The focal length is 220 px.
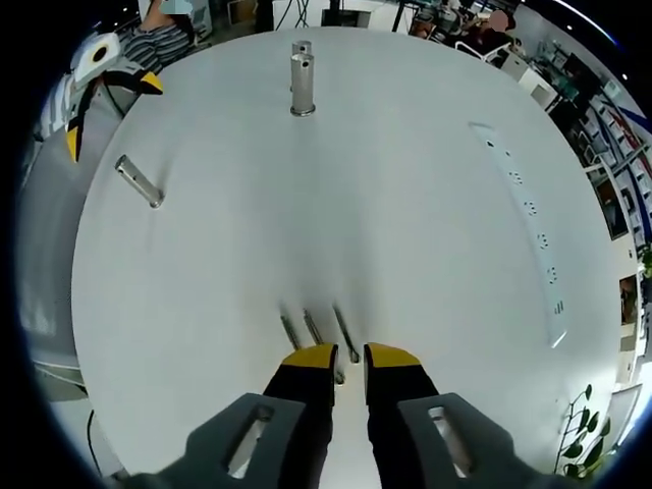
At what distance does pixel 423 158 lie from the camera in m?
0.179

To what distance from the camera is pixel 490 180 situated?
0.602ft

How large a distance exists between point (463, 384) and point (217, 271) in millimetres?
199

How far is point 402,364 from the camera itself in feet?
0.262

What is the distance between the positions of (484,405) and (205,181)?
0.306 m

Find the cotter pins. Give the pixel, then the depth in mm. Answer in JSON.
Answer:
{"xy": [311, 326], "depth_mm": 127}

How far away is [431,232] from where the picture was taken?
15.5 centimetres

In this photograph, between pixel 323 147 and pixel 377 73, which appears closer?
pixel 323 147

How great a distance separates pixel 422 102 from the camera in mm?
214

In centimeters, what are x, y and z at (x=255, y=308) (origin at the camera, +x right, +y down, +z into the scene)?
(-5.4, 3.7, 12.7)

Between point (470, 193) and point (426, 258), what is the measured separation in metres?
0.088

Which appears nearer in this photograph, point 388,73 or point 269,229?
point 269,229

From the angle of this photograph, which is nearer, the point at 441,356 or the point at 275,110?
the point at 441,356

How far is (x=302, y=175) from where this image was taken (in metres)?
0.160

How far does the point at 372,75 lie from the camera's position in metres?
0.225

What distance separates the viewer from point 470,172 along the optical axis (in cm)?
18.2

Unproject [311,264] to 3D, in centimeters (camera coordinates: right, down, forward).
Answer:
(-1.9, 1.0, 14.0)

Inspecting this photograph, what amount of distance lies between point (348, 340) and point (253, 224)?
0.334 feet
